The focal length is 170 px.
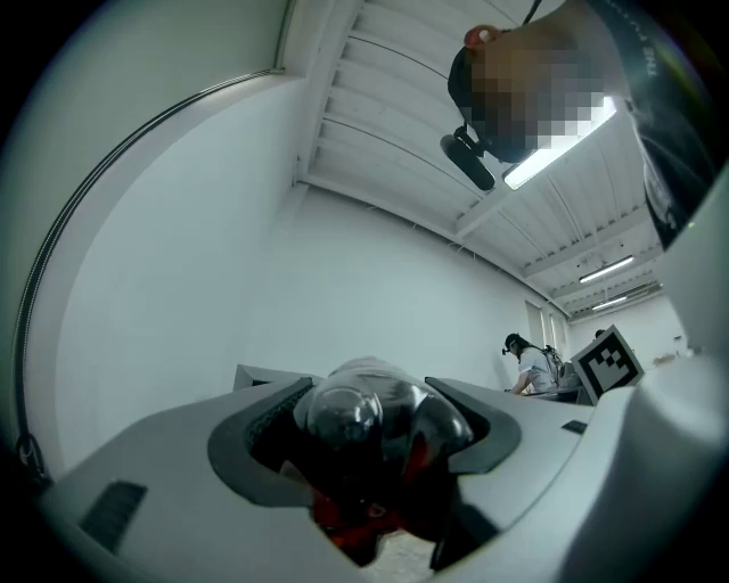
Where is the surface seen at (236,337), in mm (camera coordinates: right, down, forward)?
(-835, 292, 949)

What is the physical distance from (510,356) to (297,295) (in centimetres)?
279.4

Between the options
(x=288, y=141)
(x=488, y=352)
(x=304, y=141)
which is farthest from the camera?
(x=488, y=352)

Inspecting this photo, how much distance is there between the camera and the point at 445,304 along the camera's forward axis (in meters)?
1.727

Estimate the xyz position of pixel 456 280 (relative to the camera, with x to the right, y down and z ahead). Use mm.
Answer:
(1079, -144, 1892)

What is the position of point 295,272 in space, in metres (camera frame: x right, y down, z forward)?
(-0.542, -0.157, 1.285)

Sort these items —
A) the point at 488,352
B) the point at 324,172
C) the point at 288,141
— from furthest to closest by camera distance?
the point at 488,352
the point at 324,172
the point at 288,141

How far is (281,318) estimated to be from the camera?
1.152 metres

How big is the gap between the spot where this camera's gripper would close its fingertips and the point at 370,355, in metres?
1.272

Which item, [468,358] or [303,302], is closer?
[303,302]

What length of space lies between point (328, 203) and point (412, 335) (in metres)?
1.523

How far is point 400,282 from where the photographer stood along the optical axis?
160.6cm

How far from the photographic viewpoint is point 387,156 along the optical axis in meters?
1.332

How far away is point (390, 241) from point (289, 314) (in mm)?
1181

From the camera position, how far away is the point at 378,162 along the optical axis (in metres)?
1.398

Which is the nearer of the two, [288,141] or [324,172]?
[288,141]

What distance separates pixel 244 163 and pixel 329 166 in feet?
3.816

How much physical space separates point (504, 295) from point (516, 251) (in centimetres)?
70.1

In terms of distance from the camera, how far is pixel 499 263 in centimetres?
214.8

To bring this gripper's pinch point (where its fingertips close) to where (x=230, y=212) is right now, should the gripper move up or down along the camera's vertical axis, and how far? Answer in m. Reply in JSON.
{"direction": "up", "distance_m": 0.428}

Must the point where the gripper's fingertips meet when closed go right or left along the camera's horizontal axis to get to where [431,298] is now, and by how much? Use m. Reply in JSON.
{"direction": "right", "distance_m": 0.665}

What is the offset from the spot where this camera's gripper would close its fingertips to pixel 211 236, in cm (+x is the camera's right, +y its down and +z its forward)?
(-63.6, -28.5, 43.7)

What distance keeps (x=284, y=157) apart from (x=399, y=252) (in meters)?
1.316

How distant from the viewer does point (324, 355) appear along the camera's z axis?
1183 mm

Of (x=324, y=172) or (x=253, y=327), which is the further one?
(x=324, y=172)

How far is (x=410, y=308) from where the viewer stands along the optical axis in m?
1.561

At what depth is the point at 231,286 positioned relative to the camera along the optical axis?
84.6 centimetres
